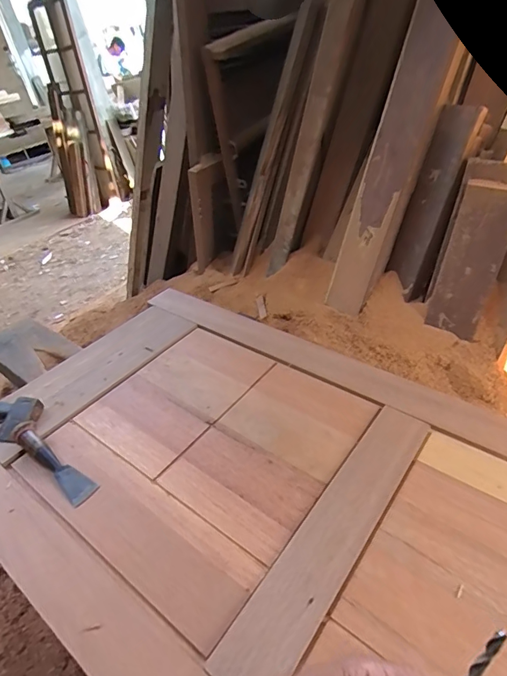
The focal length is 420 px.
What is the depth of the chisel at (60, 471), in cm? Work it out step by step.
Endpoints: (23, 429), (88, 499)
True span: about 20.2 cm
Span in the image = sqrt((88 - 23)^2 + (499 - 429)^2) = 96 px
Distance from the camera = focal length * true span / span in the image = 420 * 20.2 / 96 = 88.4 cm
